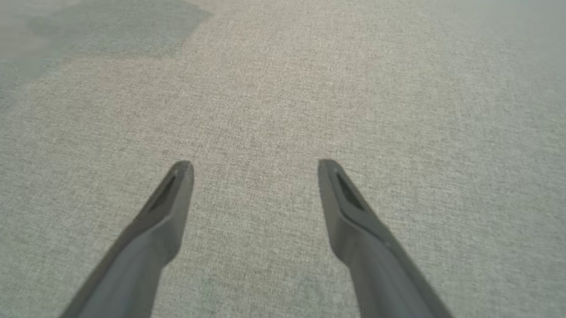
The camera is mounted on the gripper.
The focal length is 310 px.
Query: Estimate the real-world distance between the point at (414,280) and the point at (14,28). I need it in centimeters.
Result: Best guess: 39.4 cm.
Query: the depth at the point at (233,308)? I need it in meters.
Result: Roughly 0.148 m.
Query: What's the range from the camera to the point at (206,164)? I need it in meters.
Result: 0.186 m or so.
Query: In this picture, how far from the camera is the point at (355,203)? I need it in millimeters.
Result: The point at (355,203) sits about 92 mm away.
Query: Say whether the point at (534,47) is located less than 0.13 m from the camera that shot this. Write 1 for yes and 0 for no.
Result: 0
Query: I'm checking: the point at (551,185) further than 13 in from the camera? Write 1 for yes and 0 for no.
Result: 0
